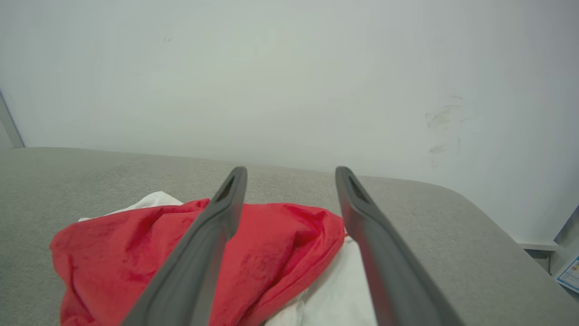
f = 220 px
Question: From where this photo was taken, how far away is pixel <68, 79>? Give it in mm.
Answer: 622 millimetres

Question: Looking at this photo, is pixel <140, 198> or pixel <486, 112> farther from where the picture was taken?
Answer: pixel <486, 112>

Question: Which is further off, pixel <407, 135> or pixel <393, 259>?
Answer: pixel <407, 135>

